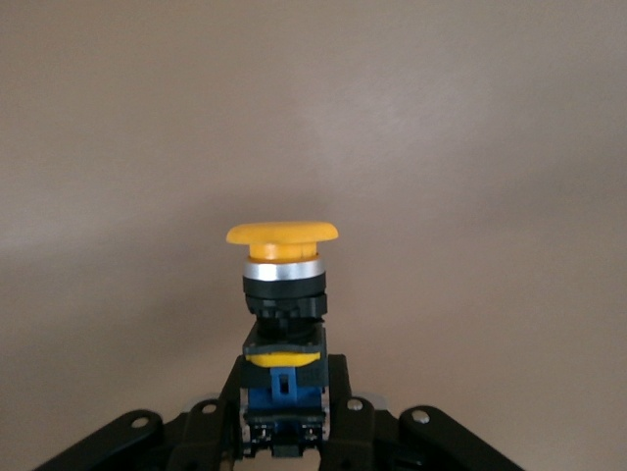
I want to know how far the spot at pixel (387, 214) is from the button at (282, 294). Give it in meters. 0.276 m
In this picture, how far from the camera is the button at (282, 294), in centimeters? 12.7 cm
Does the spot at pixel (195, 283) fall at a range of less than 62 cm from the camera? Yes
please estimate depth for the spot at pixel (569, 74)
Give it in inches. 14.5 in
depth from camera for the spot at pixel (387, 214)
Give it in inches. 15.2 in
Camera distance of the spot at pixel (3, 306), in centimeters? 38.8 cm
